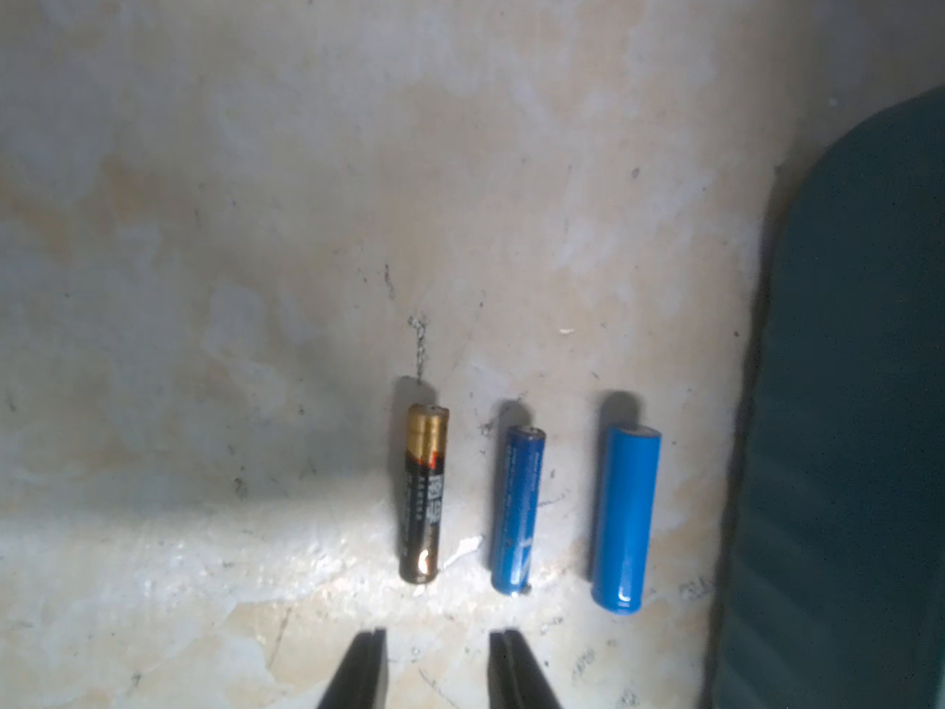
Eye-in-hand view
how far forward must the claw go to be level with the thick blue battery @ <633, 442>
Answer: 4.4 cm along the approach axis.
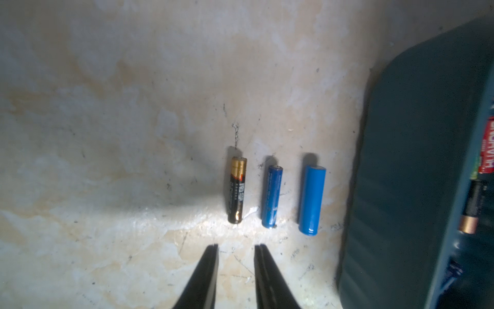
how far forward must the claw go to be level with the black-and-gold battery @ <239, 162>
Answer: 3.6 cm along the approach axis.
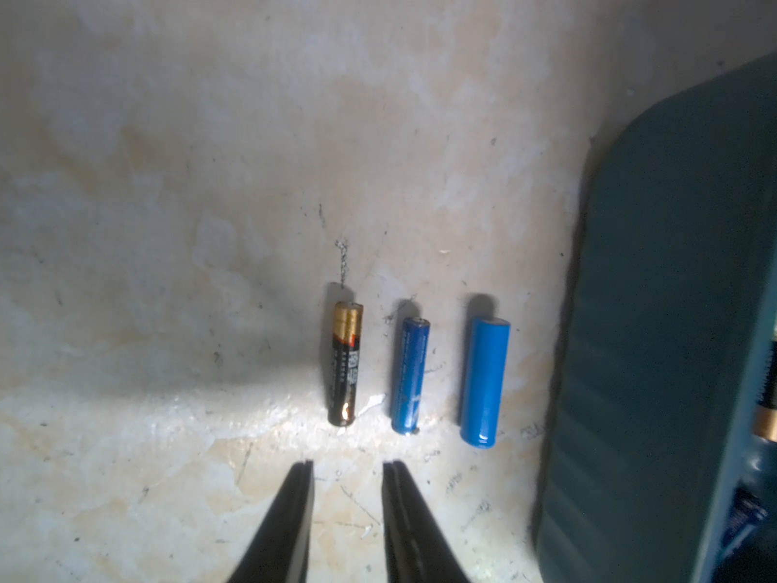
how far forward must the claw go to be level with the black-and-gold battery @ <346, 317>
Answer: 3.6 cm along the approach axis.
